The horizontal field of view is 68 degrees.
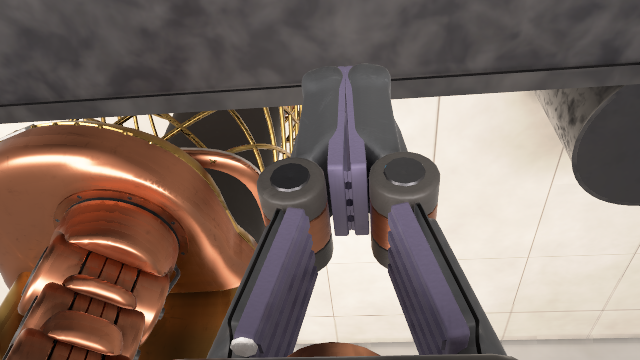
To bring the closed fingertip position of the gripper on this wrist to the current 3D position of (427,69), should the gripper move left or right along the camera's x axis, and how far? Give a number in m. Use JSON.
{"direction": "right", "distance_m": 0.105}

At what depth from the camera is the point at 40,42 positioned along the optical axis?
1.626 ft

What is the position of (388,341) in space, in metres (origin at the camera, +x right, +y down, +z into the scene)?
(0.382, 0.901, 2.671)

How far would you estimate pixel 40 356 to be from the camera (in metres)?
0.446

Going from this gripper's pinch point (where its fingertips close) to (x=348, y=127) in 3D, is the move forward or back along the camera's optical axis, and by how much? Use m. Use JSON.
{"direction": "back", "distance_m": 0.020}

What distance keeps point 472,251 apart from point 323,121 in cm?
213.1

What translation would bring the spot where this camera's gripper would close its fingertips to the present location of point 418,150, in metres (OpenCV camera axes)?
(0.348, -0.092, 1.597)

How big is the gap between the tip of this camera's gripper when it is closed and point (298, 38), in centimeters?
37.2

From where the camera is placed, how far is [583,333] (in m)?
2.548

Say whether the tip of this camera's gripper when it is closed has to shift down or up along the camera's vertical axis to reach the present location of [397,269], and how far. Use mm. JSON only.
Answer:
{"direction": "down", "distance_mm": 33}

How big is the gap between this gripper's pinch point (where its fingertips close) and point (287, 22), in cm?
36.7

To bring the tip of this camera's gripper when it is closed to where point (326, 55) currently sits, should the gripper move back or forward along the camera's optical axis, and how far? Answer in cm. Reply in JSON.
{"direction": "forward", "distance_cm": 36.0}

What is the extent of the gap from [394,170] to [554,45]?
45.8 centimetres

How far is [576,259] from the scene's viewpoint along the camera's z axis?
2.127m

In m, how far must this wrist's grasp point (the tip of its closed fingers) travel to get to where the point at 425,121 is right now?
1.561

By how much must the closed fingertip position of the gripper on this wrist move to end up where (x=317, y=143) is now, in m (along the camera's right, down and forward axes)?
(-0.009, 0.006, -0.024)

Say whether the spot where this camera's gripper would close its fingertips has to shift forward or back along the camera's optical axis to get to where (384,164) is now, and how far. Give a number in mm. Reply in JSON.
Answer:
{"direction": "back", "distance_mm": 32}

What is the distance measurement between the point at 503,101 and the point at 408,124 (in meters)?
0.316

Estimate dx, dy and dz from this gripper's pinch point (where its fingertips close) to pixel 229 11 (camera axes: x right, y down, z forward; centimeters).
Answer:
(-9.6, -14.9, 33.1)

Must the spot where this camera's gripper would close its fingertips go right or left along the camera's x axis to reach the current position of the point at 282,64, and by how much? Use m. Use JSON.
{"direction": "left", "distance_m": 0.047}
